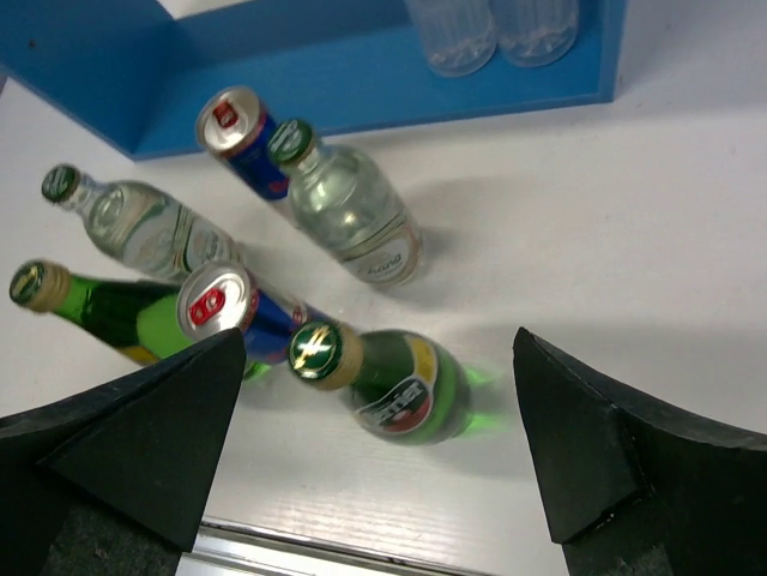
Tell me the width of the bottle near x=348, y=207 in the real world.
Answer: 0.060 m
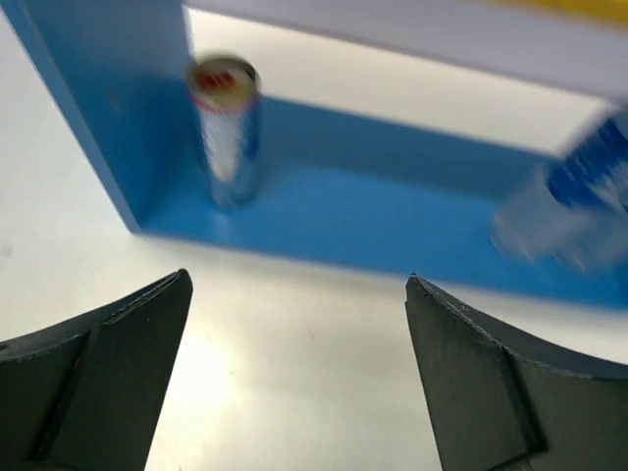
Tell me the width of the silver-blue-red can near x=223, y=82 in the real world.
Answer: 0.044 m
